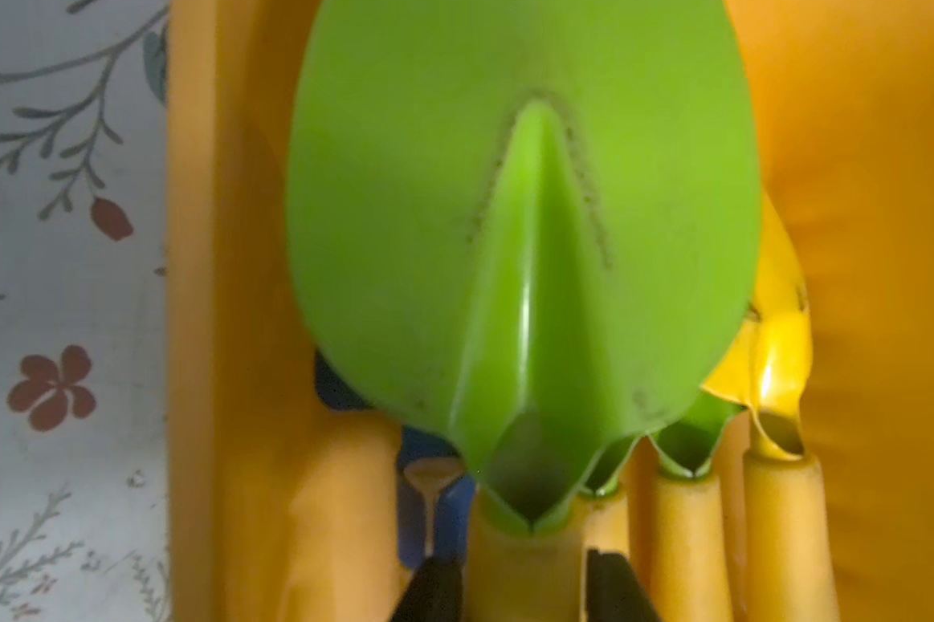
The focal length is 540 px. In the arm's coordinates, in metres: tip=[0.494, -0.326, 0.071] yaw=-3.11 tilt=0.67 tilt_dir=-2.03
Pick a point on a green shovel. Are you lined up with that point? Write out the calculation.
Green shovel: at (521, 128)
Going straight down, the gripper lands at: (514, 581)
Offset right in the image ≈ -0.009 m
Offset up in the image ≈ 0.066 m
Image right, in the arm's axes = (cos(yaw), sin(yaw)) = (cos(-3.11), sin(-3.11)) = (-1.000, -0.032)
Image up, in the arm's axes = (-sin(yaw), cos(yaw)) = (0.032, -1.000)
Move = offset right · image right + offset up · image up = -0.009 · (-1.000, -0.032) + 0.066 · (0.032, -1.000) = (0.011, -0.066) m
New position = tip + move = (0.494, -0.326) + (0.011, -0.066) = (0.505, -0.392) m
Distance to move = √(0.011² + (-0.066)²) = 0.067 m
Lined up (within 0.02 m)? 0.067 ≥ 0.02, so no
